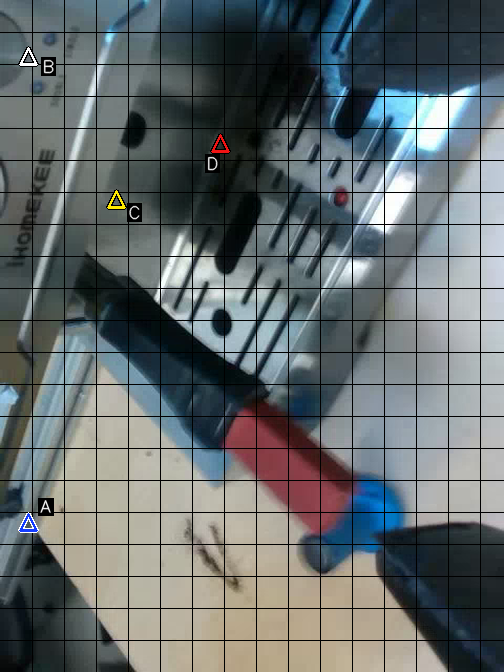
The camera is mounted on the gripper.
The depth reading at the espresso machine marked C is 375 millimeters.
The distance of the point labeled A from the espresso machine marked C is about 443 millimeters.
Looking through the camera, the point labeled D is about 397 millimeters away.
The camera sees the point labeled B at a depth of 169 millimeters.
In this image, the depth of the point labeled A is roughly 679 millimeters.
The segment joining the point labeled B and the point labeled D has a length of 234 millimeters.
